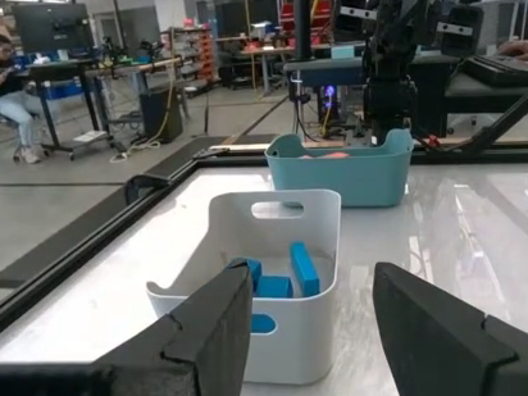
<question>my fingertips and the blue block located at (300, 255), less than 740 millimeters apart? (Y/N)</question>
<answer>Y.</answer>
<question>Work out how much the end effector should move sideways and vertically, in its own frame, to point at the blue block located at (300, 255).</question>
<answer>13 millimeters to the right; 136 millimeters down.</answer>
